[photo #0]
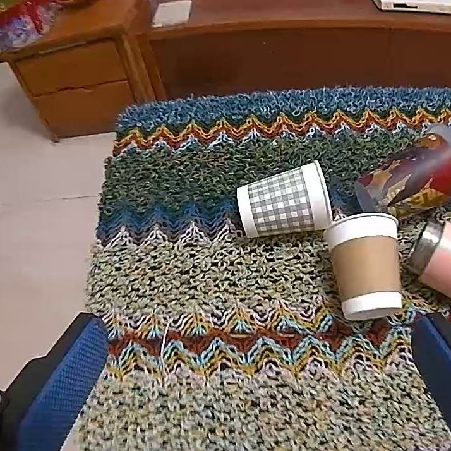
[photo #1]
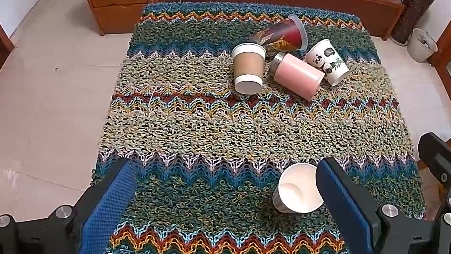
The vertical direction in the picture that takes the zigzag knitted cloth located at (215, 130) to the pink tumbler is up.
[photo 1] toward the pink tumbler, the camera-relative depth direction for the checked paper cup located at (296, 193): farther
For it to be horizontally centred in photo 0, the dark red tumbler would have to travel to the left.
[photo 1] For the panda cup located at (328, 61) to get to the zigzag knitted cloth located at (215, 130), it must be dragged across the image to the left.
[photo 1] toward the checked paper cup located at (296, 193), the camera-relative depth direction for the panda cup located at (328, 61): closer
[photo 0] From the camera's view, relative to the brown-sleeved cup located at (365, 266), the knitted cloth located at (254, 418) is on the left.
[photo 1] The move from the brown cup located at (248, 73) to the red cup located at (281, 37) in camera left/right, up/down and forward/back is 7.7 cm right, 8.2 cm up and 5.5 cm forward.
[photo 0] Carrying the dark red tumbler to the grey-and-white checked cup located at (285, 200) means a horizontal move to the left in the frame.
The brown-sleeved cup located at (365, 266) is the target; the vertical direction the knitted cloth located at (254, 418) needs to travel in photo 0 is up.
